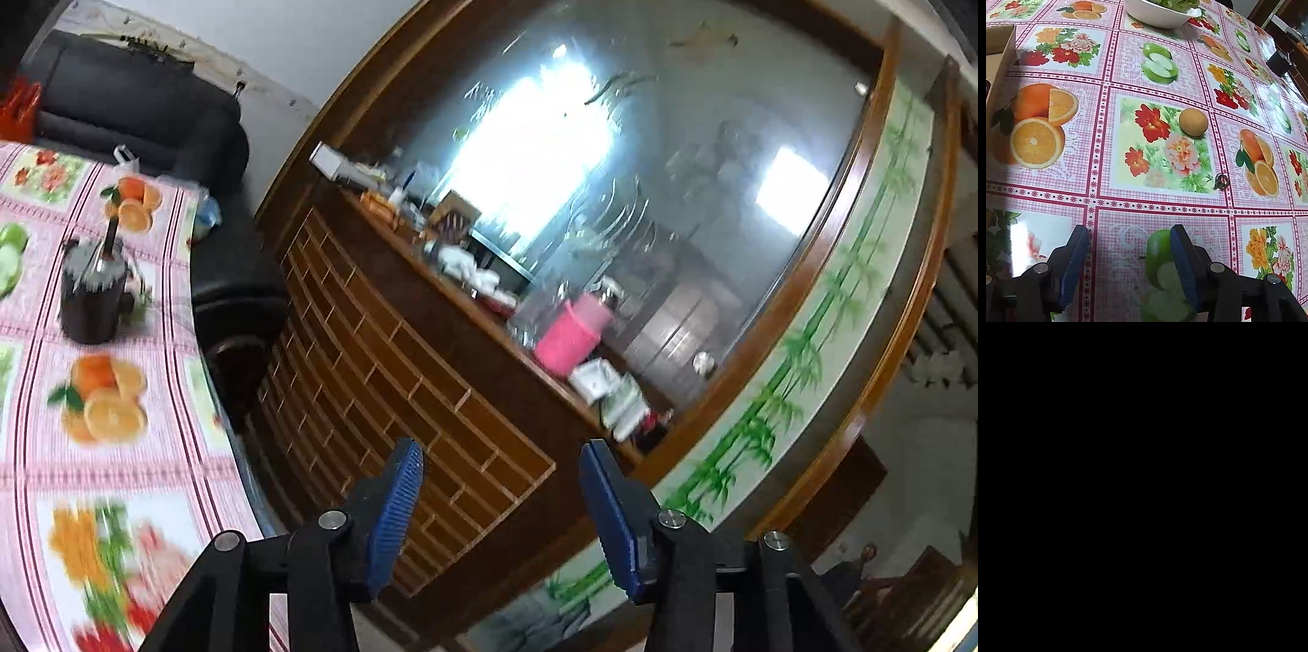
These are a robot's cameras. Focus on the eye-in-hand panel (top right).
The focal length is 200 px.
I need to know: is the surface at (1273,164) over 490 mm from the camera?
no
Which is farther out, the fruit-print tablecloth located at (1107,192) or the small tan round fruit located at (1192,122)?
That would be the small tan round fruit.
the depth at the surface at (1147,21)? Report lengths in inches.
Close to 10.5 in.
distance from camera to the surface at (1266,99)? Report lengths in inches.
It's 12.0 in away.
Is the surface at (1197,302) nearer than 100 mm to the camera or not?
yes
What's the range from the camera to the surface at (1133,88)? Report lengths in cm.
19.8 cm, roughly.
